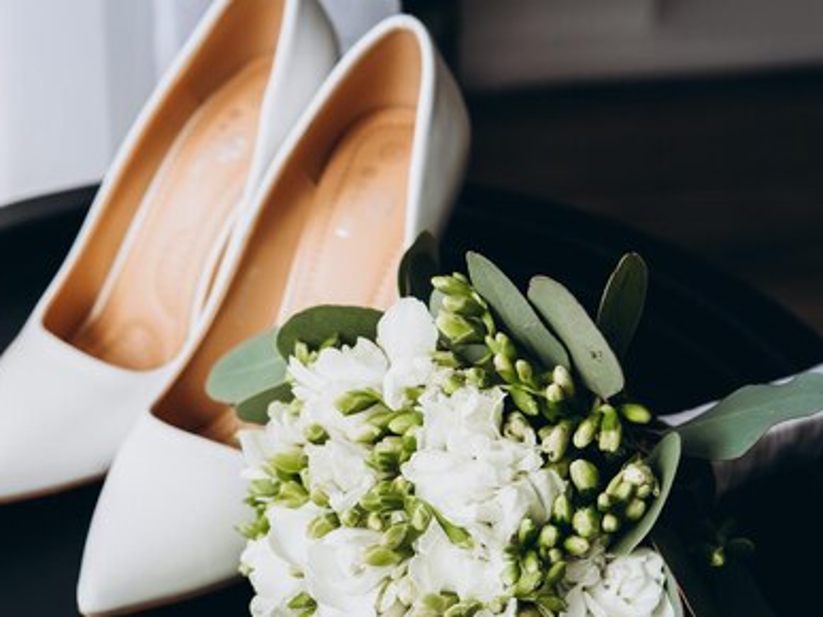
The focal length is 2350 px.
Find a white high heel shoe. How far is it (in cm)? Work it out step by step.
Location: (266, 279)
Edges: (101, 615), (432, 45)
Apparent size = √((432 − 101)² + (615 − 45)²) = 659 px
True size ≈ 21.6 cm
Depth = focal length × true size ÷ apparent size = 2350 × 21.6 ÷ 659 = 77.0 cm
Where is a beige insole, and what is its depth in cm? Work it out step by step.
Location: (349, 228)
Edges: (230, 441), (409, 109)
Apparent size = √((409 − 230)² + (441 − 109)²) = 377 px
True size ≈ 12.8 cm
Depth = focal length × true size ÷ apparent size = 2350 × 12.8 ÷ 377 = 79.8 cm
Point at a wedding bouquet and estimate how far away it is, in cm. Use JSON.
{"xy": [502, 541], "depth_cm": 60.1}
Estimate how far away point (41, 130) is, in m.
0.91
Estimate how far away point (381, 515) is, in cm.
61.8
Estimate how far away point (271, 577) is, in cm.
63.8
